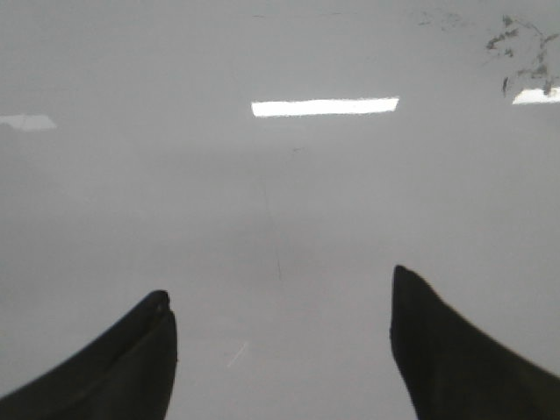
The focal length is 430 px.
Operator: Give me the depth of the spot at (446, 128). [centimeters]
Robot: 32.4 centimeters
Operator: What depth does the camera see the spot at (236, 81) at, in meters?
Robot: 0.325 meters
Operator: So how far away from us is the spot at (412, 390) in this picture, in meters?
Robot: 0.105 meters
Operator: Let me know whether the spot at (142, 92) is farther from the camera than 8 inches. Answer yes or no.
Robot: yes
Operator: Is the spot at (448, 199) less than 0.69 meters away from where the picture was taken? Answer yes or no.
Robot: yes
